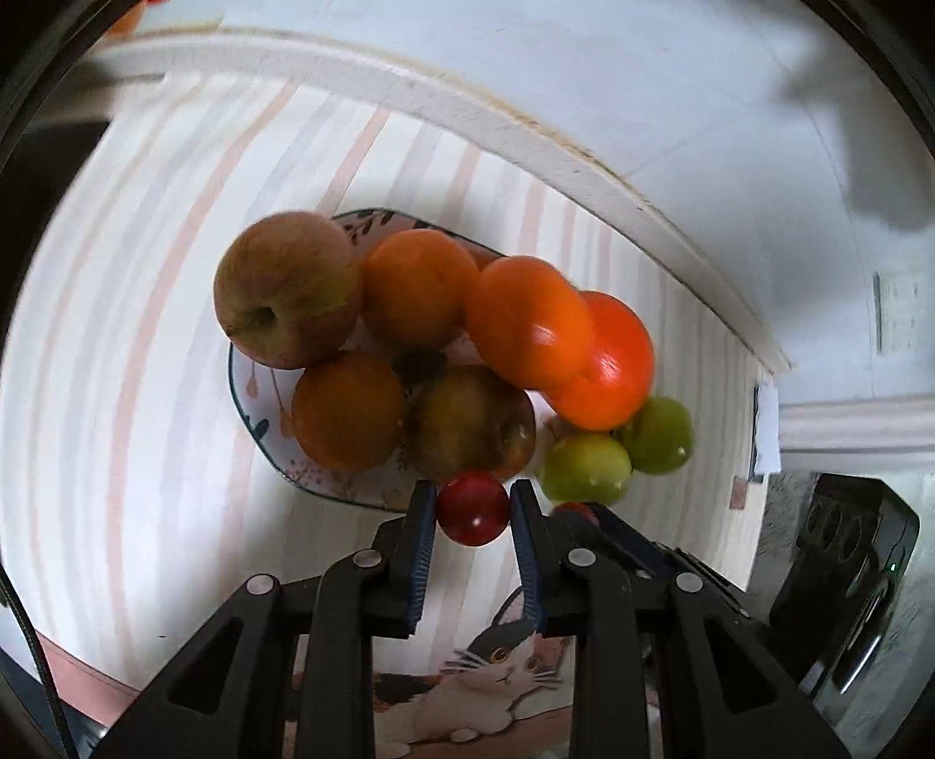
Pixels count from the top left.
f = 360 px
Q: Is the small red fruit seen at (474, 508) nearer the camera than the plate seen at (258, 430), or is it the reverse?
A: the small red fruit
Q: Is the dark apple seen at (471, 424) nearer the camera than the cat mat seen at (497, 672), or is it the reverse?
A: the dark apple
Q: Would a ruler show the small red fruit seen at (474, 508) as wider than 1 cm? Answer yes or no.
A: yes
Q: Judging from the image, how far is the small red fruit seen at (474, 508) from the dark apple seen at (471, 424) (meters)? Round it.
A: 0.05 m
